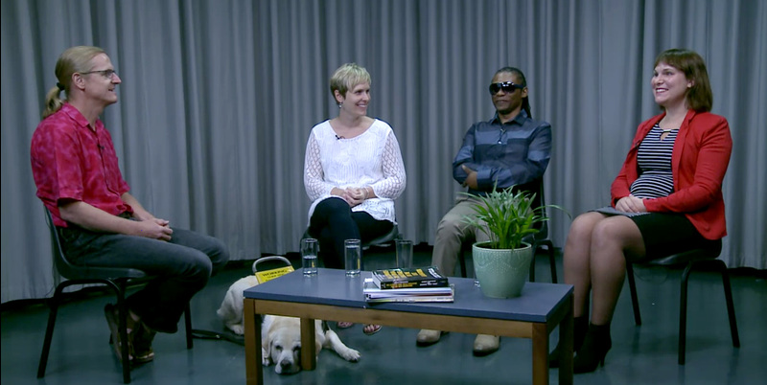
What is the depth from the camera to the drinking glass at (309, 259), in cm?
220.7
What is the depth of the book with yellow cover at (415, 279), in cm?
182.8
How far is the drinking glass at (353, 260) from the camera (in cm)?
214.5
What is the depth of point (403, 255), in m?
2.205
